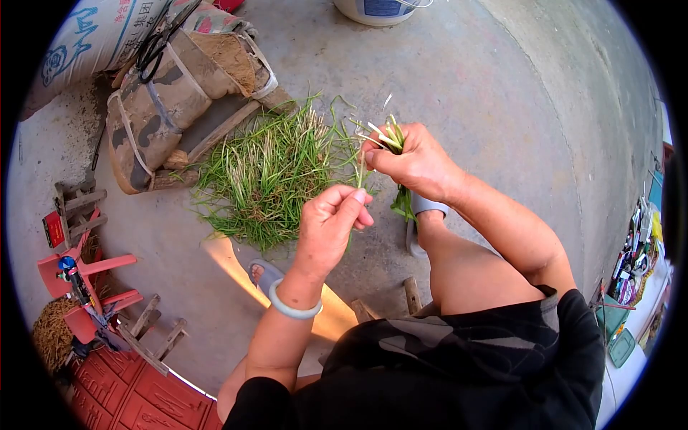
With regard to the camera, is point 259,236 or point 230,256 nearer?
point 259,236

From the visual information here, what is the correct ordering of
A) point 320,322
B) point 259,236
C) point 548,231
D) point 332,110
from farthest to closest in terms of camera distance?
1. point 320,322
2. point 259,236
3. point 332,110
4. point 548,231

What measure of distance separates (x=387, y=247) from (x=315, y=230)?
1.325 ft

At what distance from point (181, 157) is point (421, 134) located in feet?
1.64

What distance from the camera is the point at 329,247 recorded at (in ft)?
0.79

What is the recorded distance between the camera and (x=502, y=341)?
0.12m

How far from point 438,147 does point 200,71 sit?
0.37 meters

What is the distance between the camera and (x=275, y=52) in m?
0.43

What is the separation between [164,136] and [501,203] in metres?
0.54

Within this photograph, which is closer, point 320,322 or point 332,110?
point 332,110

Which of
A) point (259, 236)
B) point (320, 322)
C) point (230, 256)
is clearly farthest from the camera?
point (320, 322)

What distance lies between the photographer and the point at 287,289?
25.6 cm

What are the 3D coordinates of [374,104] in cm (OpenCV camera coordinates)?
(7.8, -24.9, 47.5)

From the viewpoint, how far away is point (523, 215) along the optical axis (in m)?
0.20

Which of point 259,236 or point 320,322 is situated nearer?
point 259,236

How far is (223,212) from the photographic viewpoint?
588 millimetres

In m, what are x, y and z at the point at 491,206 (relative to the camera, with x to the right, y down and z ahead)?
(0.171, -0.004, 0.210)

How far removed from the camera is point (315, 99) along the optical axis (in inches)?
18.78

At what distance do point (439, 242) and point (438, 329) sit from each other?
21.6cm

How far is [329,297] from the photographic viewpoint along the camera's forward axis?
67.3 cm

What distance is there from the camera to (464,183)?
0.692 feet

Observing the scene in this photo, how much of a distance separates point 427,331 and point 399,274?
1.477ft

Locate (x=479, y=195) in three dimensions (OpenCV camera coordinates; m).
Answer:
(0.152, -0.016, 0.209)
